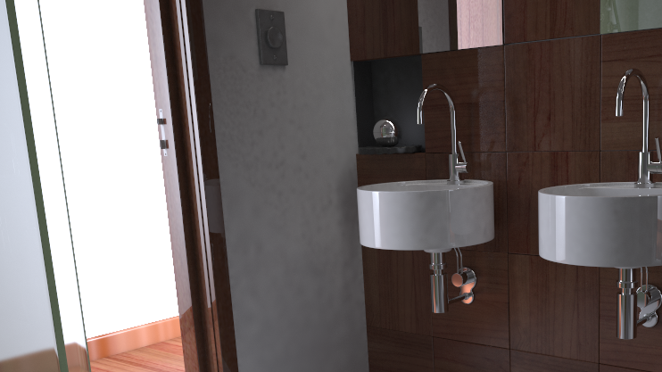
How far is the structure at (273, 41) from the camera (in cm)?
246.6
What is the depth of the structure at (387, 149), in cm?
273.2
